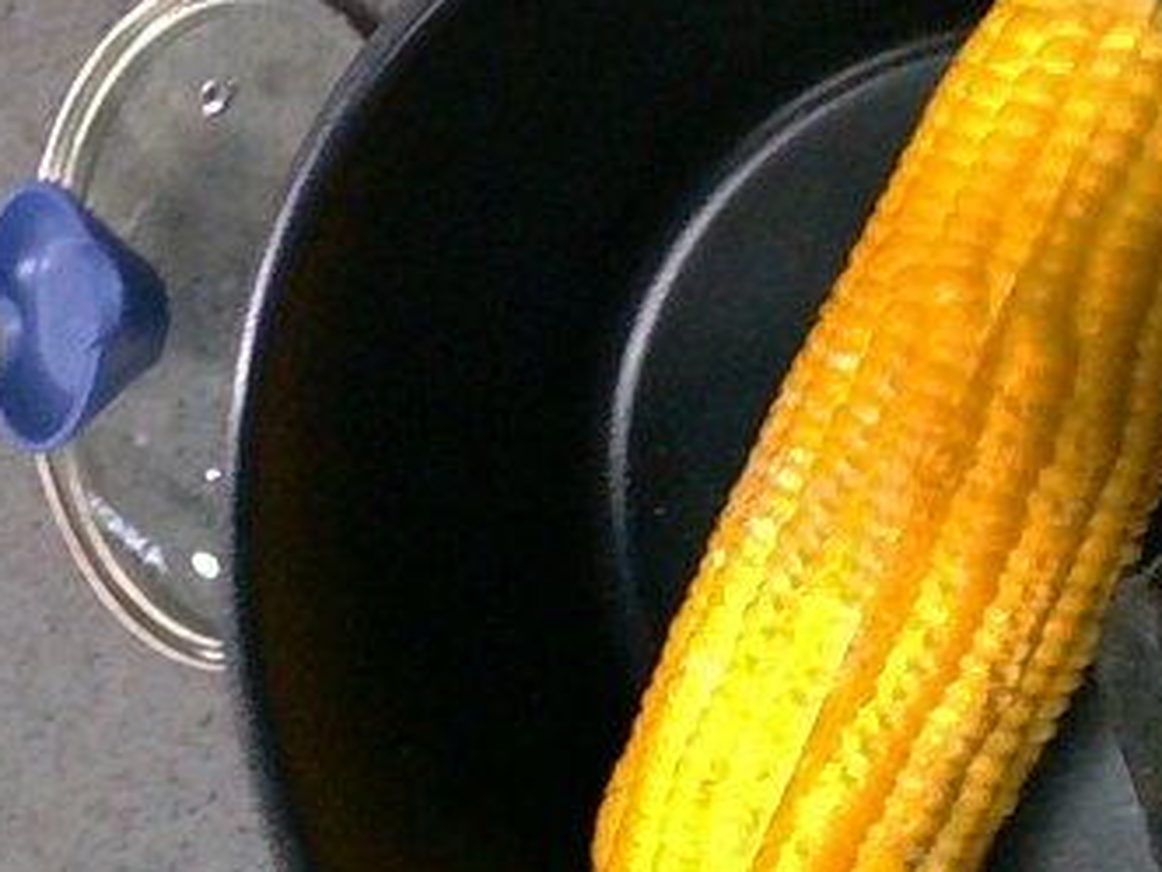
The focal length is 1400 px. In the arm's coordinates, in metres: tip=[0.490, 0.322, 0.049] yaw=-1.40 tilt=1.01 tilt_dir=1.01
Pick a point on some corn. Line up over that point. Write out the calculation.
Corn: at (936, 488)
Going straight down, the gripper lands at: (1086, 531)
Error right in the image ≈ -0.015 m
Error up in the image ≈ 0.005 m
Image right, in the arm's axes = (cos(yaw), sin(yaw)) = (cos(-1.40), sin(-1.40)) = (0.170, -0.985)
Image up, in the arm's axes = (-sin(yaw), cos(yaw)) = (0.985, 0.170)
Move = error right × image right + error up × image up = -0.015 × (0.170, -0.985) + 0.005 × (0.985, 0.170) = (0.002, 0.016) m
Target = tip + move = (0.490, 0.322) + (0.002, 0.016) = (0.492, 0.338) m
Distance to move = √(0.002² + 0.016²) = 0.016 m
Already lined up (within 0.02 m)? 0.016 < 0.02, so yes
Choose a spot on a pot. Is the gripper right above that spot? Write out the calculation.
Pot: at (376, 488)
Going straight down, the gripper lands at: (1086, 531)
Error right in the image ≈ -0.105 m
Error up in the image ≈ 0.000 m
Image right, in the arm's axes = (cos(yaw), sin(yaw)) = (cos(-1.40), sin(-1.40)) = (0.170, -0.985)
Image up, in the arm's axes = (-sin(yaw), cos(yaw)) = (0.985, 0.170)
Move = error right × image right + error up × image up = -0.105 × (0.170, -0.985) + 0.000 × (0.985, 0.170) = (-0.018, 0.103) m
Target = tip + move = (0.490, 0.322) + (-0.018, 0.103) = (0.472, 0.425) m
Distance to move = √((-0.018)² + 0.103²) = 0.105 m
Lined up (within 0.02 m)? 0.105 ≥ 0.02, so no
